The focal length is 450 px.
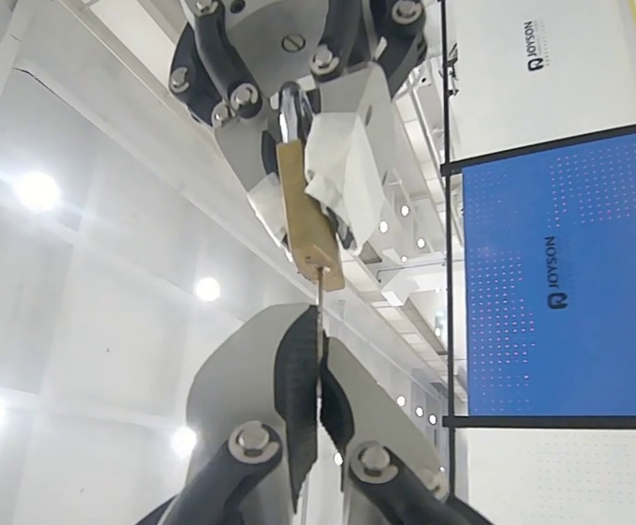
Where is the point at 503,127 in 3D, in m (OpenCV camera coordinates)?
(1.040, -0.753, 2.625)

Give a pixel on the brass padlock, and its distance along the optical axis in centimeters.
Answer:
(306,214), 13.5 centimeters

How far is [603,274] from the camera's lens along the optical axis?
206.1 centimetres

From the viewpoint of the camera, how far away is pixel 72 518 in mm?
4444

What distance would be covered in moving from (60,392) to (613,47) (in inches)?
218.83

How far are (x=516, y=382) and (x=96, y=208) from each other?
5.211 m

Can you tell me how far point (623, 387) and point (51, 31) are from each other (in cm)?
658.9

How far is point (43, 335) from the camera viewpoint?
4.731 meters

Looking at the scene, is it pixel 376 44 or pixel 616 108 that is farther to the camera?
pixel 616 108

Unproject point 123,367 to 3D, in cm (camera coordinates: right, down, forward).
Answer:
(-239.4, 126.3, 537.1)

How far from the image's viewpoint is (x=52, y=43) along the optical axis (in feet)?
18.203

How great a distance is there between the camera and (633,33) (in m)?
2.535

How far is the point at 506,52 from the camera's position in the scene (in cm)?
281.8

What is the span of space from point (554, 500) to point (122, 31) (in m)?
6.952

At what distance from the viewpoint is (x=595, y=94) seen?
8.108 ft

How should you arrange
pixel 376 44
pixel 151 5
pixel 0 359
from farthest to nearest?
1. pixel 151 5
2. pixel 0 359
3. pixel 376 44

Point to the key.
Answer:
[321, 299]

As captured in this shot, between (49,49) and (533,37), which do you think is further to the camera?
(49,49)

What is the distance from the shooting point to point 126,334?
5539 mm
